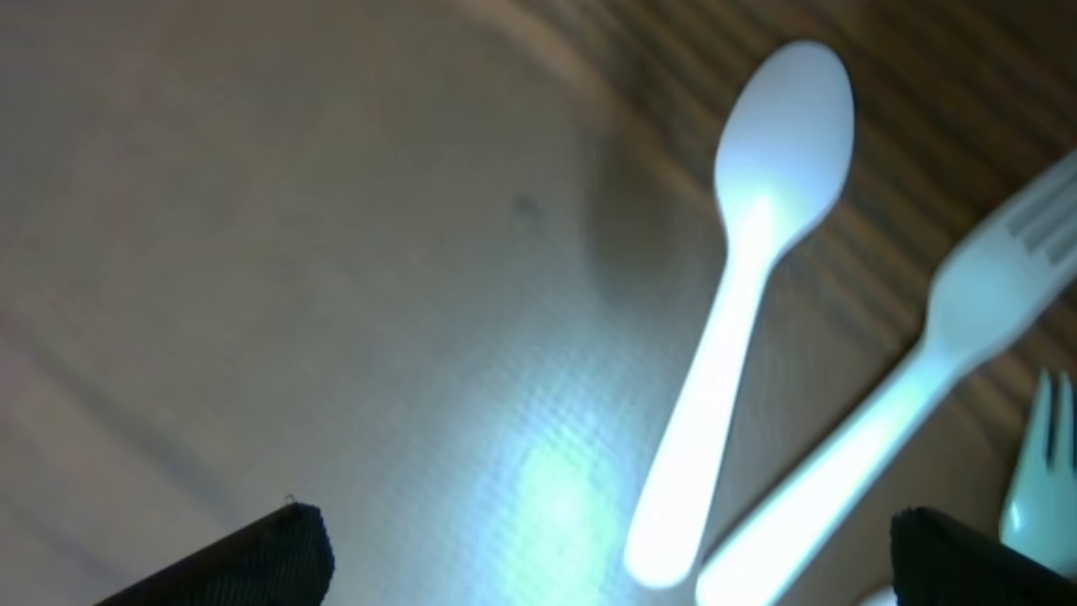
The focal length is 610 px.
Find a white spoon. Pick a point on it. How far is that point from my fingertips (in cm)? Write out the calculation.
Where the fingertips would meet: pixel (596, 540), depth ≈ 9.5 cm
White spoon: pixel (782, 158), depth ≈ 16.4 cm
Forward = object depth - fingertip depth = 16.4 - 9.5 = 6.9 cm
Right of the fingertips ≈ 5.0 cm
Down from the fingertips ≈ -7.9 cm
Distance = √(forward² + right² + down²) = √(6.9² + 5.0² + (-7.9)²) = 11.6 cm
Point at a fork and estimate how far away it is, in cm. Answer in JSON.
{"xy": [1012, 266], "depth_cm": 16.3}
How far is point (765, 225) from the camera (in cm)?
17.1
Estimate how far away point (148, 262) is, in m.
0.21
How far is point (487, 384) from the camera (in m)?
0.20
